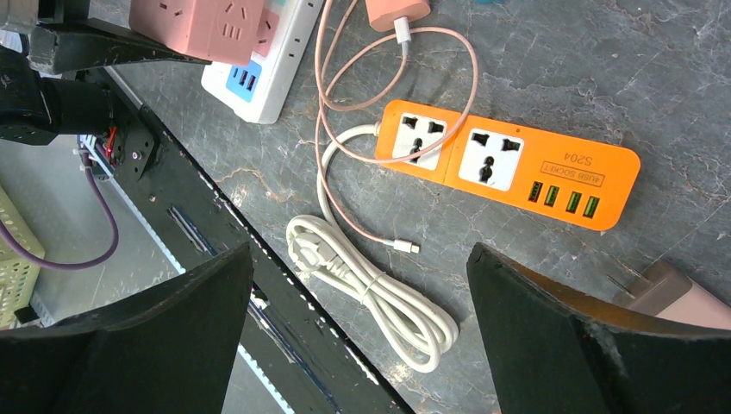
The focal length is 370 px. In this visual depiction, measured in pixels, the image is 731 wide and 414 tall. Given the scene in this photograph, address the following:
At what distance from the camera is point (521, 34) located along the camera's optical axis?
0.802ft

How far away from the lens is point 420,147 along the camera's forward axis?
0.26 m

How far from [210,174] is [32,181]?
1.380 ft

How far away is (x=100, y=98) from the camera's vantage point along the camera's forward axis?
436 mm

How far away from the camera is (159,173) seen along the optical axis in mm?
442

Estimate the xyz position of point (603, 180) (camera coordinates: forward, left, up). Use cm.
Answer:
(20.9, -13.6, 1.6)

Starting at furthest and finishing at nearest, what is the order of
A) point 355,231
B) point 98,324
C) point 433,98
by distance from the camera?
point 355,231 → point 433,98 → point 98,324

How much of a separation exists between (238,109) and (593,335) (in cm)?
32.6

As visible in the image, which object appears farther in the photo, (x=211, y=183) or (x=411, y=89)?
(x=211, y=183)

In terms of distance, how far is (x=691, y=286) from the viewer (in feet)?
0.67

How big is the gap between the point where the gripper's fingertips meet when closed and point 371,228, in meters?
0.17

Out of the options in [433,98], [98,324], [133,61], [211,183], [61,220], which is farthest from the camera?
[61,220]

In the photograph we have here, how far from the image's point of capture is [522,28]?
9.59 inches

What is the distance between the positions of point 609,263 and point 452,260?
0.10 meters

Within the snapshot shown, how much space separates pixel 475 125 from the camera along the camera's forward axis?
23.8 cm

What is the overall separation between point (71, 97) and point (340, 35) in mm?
324

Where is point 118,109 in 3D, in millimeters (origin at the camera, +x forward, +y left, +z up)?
(447, 297, 119)

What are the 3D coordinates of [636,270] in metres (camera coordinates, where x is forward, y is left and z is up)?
(0.235, -0.174, -0.039)

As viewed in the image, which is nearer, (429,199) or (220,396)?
(220,396)

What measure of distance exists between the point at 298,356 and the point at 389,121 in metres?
0.26

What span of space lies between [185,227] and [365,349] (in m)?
0.25

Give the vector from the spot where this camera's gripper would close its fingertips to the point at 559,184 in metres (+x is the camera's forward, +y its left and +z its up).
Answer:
(0.070, -0.118, 0.031)

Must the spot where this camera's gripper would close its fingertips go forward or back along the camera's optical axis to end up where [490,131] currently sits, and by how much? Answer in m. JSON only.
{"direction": "forward", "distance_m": 0.085}

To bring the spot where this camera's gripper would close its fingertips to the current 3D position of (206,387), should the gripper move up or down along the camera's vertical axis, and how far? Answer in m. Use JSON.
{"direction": "down", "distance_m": 0.034}

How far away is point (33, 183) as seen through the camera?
59.9 cm

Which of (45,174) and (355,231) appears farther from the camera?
(45,174)

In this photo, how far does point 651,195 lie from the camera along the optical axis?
8.87 inches
